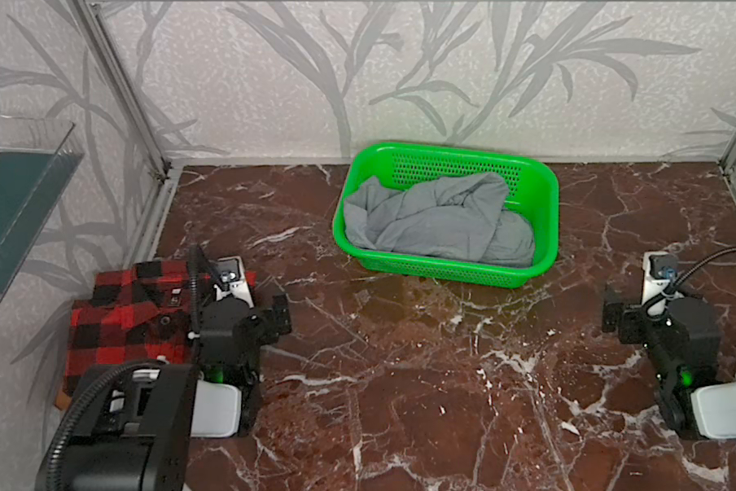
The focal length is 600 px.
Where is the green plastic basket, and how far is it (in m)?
(455, 216), 1.093 m
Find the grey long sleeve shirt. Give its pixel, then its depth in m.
(462, 217), 1.092 m
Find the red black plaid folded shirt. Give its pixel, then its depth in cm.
(142, 311), 91.6 cm
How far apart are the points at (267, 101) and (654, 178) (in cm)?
79.6
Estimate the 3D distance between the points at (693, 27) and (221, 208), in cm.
93.6
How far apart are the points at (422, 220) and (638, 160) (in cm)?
51.3
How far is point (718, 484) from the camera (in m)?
0.847
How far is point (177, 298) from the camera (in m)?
0.949
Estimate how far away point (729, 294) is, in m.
1.055
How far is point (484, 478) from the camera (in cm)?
85.2
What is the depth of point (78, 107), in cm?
101.4
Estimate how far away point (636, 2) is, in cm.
103.2
